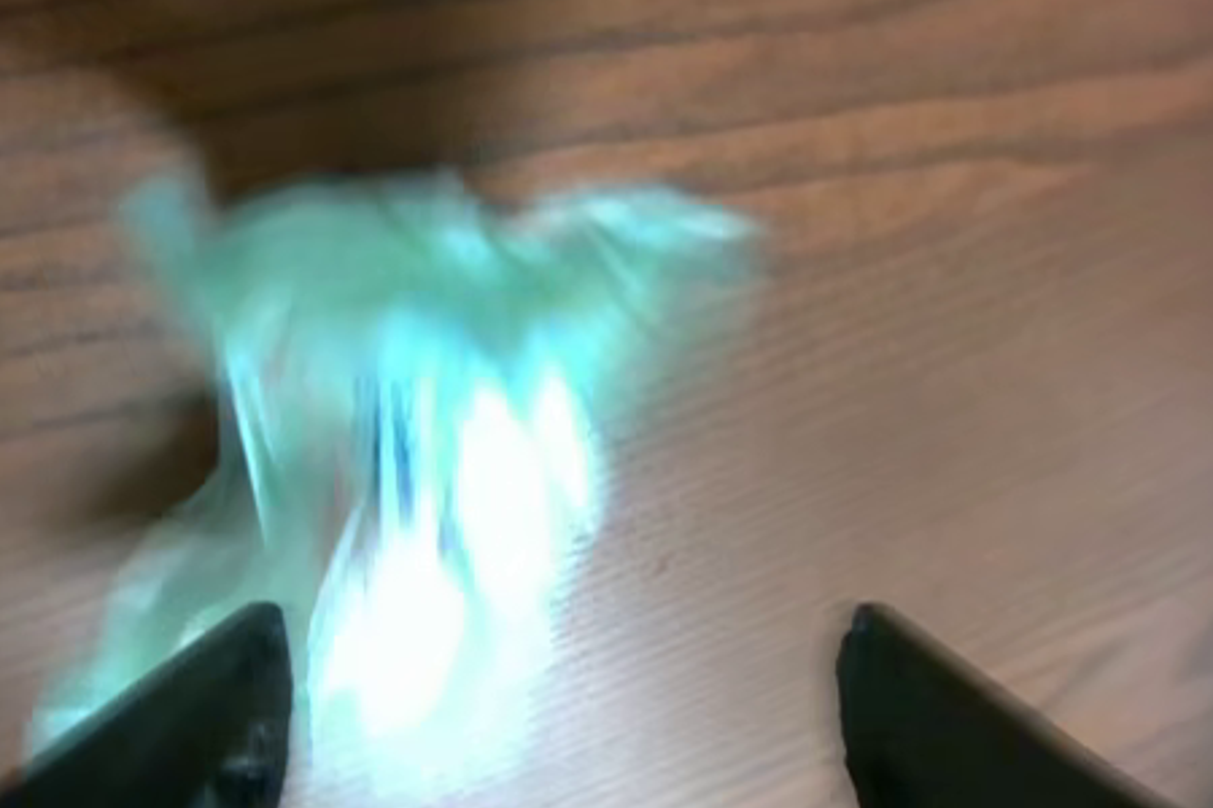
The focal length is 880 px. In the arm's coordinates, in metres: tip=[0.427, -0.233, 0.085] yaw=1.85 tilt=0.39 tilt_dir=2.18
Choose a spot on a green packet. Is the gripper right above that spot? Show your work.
Green packet: pixel (446, 335)
Going straight down, the gripper lands at: (388, 378)
Offset right in the image ≈ 0.012 m
Offset up in the image ≈ 0.008 m
Image right, in the arm's axes = (cos(yaw), sin(yaw)) = (cos(1.85), sin(1.85)) = (-0.276, 0.961)
Image up, in the arm's axes = (-sin(yaw), cos(yaw)) = (-0.961, -0.276)
Move = offset right × image right + offset up × image up = 0.012 × (-0.276, 0.961) + 0.008 × (-0.961, -0.276) = (-0.011, 0.009) m
Target = tip + move = (0.427, -0.233) + (-0.011, 0.009) = (0.416, -0.224) m
Length of the move = √((-0.011)² + 0.009²) = 0.014 m
Lined up (within 0.02 m)? 0.014 < 0.02, so yes
